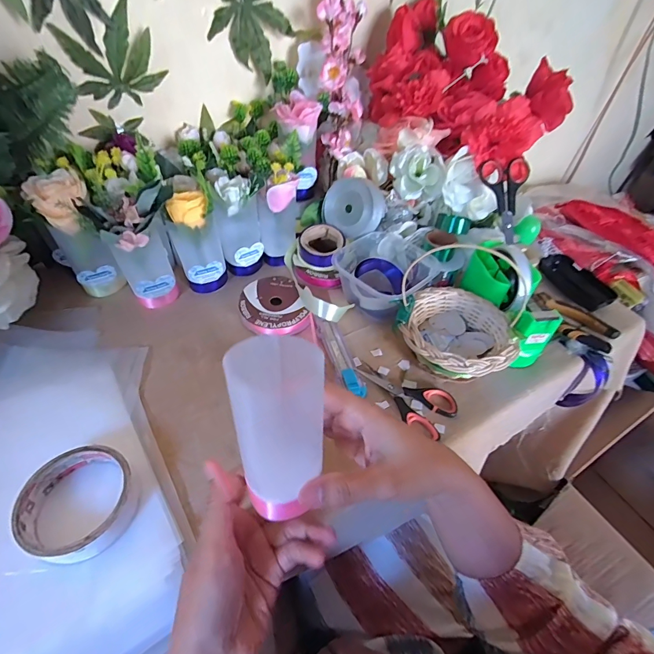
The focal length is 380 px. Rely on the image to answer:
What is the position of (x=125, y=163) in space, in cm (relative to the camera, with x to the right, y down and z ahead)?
(-23.9, -19.4, 44.9)

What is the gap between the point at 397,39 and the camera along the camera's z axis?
0.53 metres

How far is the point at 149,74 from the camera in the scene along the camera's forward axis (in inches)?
18.21

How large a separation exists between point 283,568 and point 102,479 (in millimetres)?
186

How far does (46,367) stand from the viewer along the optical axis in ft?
1.38

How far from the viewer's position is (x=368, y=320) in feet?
1.65

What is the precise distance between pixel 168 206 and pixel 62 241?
0.439 feet

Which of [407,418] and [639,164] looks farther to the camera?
[639,164]

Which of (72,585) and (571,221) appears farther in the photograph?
(571,221)

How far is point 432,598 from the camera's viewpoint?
40.5cm

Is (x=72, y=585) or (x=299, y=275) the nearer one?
(x=72, y=585)

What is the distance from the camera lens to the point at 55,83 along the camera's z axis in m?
0.35

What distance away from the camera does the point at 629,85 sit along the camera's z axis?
40.06 inches

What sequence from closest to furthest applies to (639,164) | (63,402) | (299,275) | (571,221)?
1. (63,402)
2. (299,275)
3. (571,221)
4. (639,164)

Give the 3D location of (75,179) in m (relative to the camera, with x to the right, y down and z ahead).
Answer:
(-0.276, -0.162, 0.415)

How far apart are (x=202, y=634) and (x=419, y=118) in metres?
0.58

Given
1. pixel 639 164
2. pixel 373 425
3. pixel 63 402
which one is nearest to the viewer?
pixel 373 425

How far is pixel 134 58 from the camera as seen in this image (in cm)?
43.9

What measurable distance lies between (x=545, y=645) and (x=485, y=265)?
1.226 ft

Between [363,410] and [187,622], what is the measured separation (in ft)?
0.53

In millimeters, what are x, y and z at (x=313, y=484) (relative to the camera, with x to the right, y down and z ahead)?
(-9, 99, 236)

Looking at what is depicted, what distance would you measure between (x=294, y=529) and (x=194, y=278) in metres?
0.34

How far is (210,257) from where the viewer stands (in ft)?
1.70
